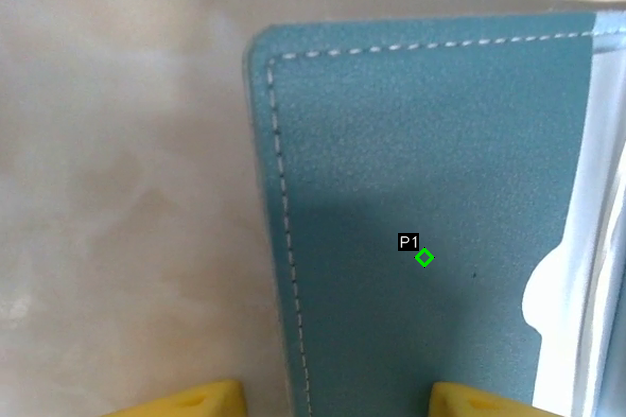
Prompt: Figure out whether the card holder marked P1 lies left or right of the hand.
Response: right

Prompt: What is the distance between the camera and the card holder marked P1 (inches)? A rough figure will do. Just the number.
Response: 3

